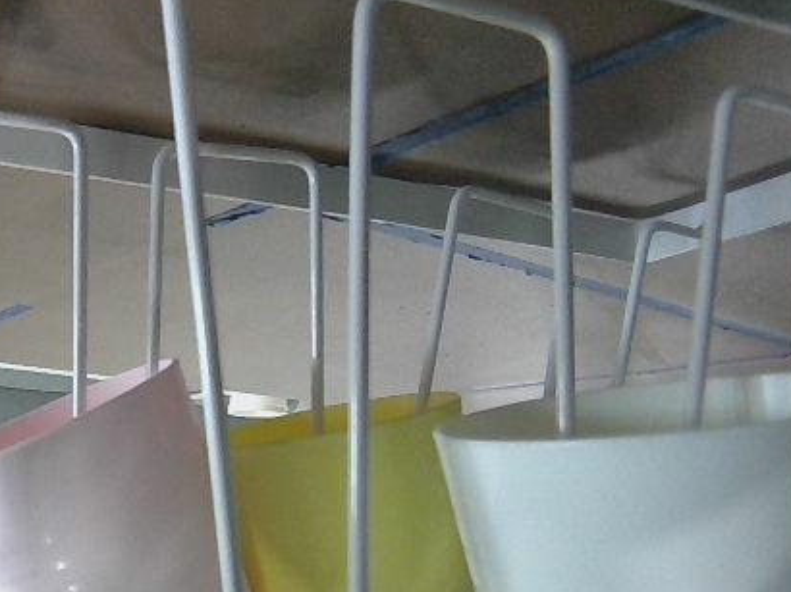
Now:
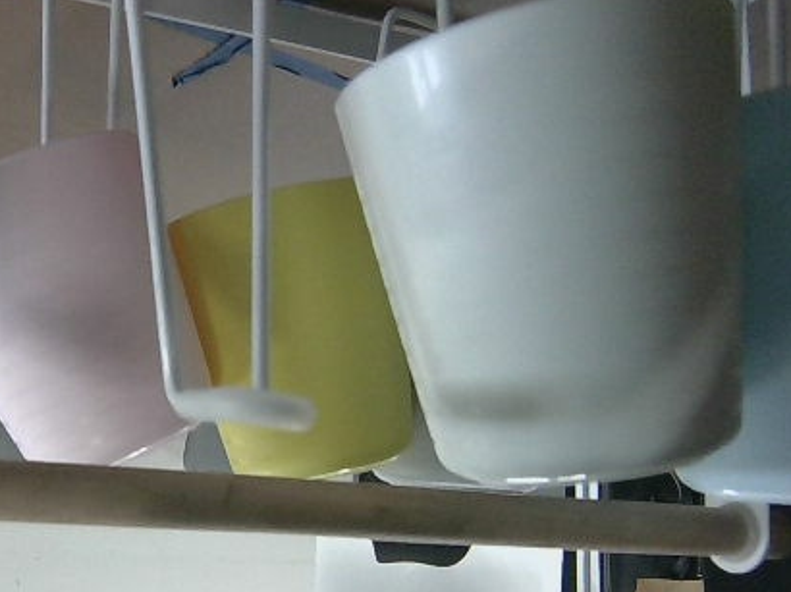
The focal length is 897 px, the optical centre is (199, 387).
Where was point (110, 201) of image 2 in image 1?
[163, 467]
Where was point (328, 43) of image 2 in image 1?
[390, 212]
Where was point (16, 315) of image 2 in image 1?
out of view
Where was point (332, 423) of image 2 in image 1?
out of view
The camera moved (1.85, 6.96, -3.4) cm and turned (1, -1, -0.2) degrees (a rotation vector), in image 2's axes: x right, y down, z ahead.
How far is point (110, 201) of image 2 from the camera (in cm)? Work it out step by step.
Same point in image 1: (163, 467)
Lens distortion: small
With the camera's turn undone = (163, 467) rotated by (-1, 1, 0.2) degrees = (178, 483)
Shift in y = 483 - 201 = 282 px
Pixels from centre = 483 - 387 = 96 px
Depth = (focal length * move down - pixels from centre * move ahead) / shift = (897 * 6.96 - 96 * (-3.4)) / 282 = (6243.12 - (-326.4)) / 282 = 6569.52 / 282 = 23.3 cm
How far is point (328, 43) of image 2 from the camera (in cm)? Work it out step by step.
Same point in image 1: (390, 212)
Lens distortion: small
With the camera's turn undone = (390, 212) rotated by (-1, 1, 0.2) degrees = (406, 228)
Shift in y = 228 - 43 = 185 px
Pixels from centre = 228 - 387 = -159 px
Depth = (focal length * move down - pixels from centre * move ahead) / shift = (897 * 6.96 - (-159) * (-3.4)) / 185 = (6243.12 - 540.6) / 185 = 5702.52 / 185 = 30.8 cm
